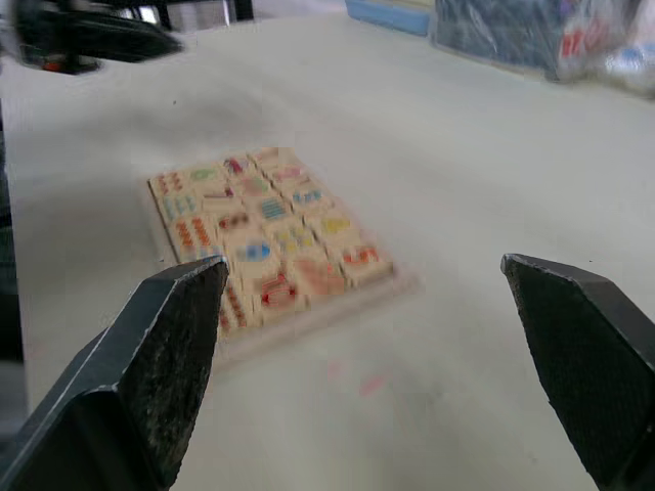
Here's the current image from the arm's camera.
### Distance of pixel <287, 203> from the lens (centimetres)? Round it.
29 cm

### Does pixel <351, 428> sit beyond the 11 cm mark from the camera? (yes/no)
Yes

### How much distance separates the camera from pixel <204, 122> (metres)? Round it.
0.41 m

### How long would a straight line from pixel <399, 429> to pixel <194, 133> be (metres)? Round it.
0.33 m

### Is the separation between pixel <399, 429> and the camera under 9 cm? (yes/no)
No

